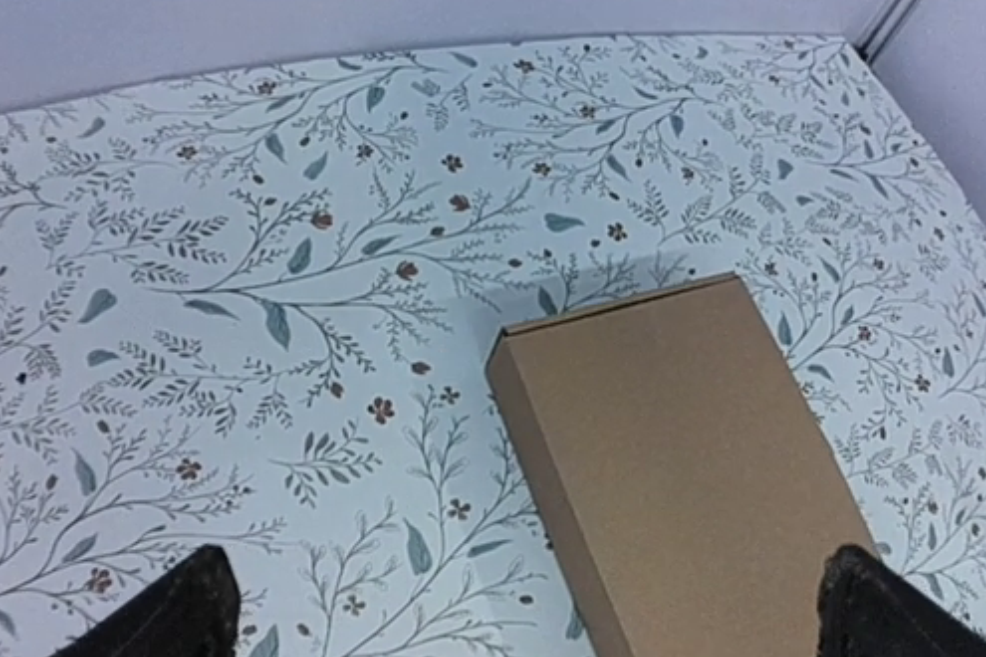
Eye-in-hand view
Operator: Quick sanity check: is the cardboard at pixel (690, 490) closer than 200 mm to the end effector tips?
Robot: no
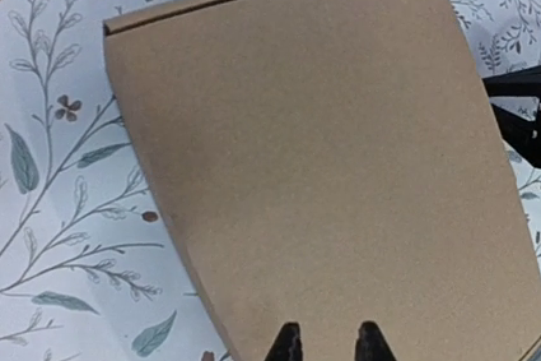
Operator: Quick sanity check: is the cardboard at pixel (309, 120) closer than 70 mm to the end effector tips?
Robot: no
